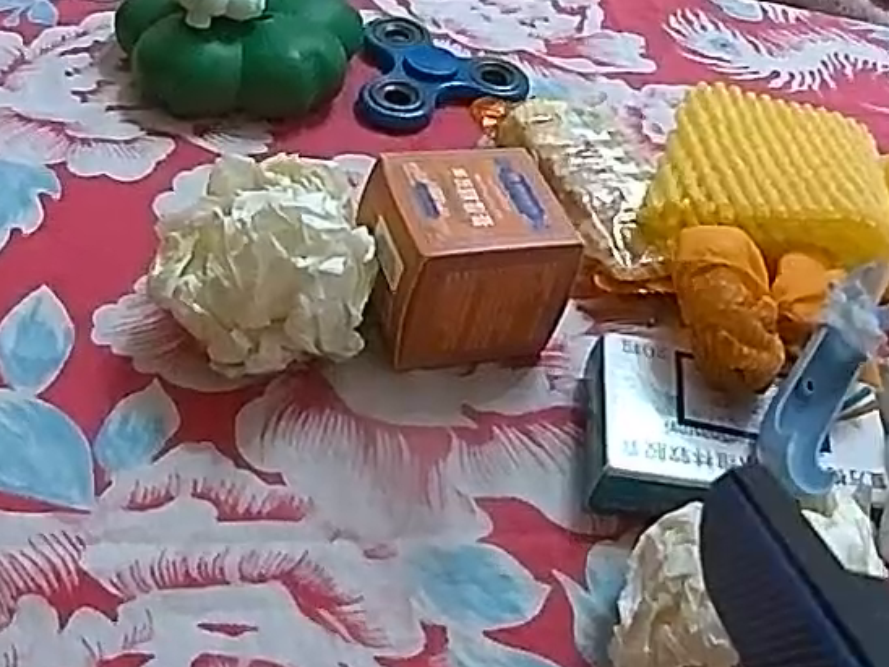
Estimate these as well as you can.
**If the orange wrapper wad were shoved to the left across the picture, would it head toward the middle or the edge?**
The middle

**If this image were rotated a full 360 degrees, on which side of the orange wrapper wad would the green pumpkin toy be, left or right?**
Left

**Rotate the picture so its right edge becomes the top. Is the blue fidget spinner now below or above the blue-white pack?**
Below

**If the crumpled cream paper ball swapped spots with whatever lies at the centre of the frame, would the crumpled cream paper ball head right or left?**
Right

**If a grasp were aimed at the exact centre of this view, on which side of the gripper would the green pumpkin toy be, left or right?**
Left

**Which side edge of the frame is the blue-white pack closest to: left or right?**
Right

